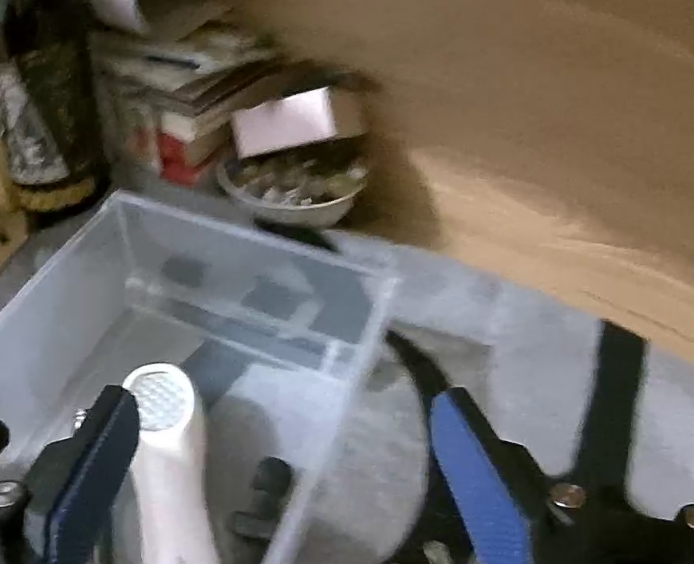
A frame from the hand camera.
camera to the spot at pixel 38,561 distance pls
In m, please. about 0.055m
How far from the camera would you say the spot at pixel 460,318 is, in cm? about 31.9cm
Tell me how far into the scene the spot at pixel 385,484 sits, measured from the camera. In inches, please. about 9.2in
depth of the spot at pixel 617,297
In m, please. about 0.364m
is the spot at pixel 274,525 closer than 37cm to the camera yes
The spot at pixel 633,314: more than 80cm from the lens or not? no
